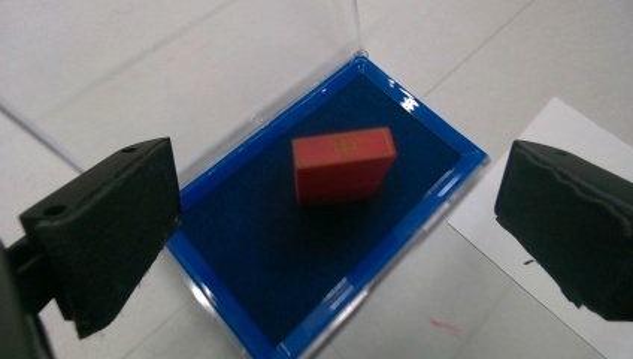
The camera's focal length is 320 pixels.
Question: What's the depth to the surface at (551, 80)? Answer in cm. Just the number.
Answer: 18.7

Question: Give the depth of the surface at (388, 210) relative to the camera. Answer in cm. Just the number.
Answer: 14.0

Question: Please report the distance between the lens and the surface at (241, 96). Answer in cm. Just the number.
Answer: 17.9

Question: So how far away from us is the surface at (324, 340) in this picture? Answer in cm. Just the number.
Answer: 13.3

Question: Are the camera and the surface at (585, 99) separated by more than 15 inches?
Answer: no

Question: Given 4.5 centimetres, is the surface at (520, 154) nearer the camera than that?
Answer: no

